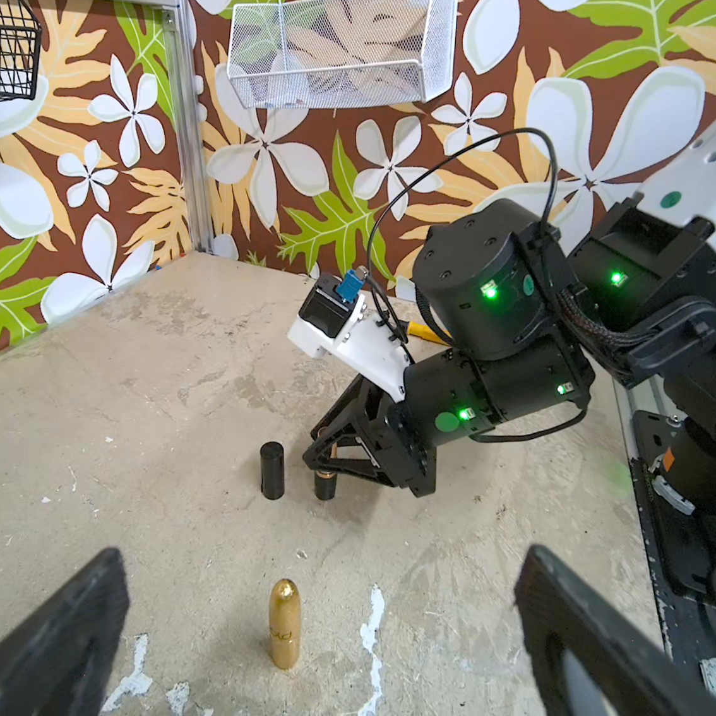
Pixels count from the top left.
Check the wrist cam and decide if the hand goes up or down to aim at the gold tube seen at [285, 623]. Reply in plain English.
Answer:
Should be down.
What lateral offset separates the gold tube seen at [285, 623] from the gripper's fingertips? Reply in plain English.
Answer:
Around 2.5 centimeters left.
Tool tip moves 5.3 centimeters along its heading. Still short of the gold tube seen at [285, 623] afterwards? Answer yes or no.
Answer:
yes
